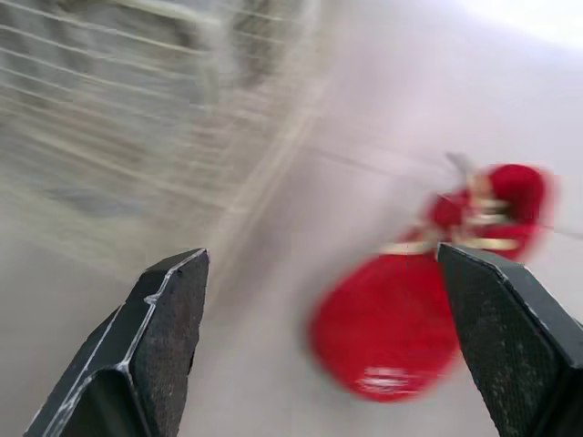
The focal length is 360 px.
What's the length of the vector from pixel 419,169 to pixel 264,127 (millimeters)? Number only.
121
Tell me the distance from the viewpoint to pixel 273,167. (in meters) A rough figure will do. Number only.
0.26
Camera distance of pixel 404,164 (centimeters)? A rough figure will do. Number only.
26
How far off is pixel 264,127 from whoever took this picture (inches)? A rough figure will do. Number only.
11
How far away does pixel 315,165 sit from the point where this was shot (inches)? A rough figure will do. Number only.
10
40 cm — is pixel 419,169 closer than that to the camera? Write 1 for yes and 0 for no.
1
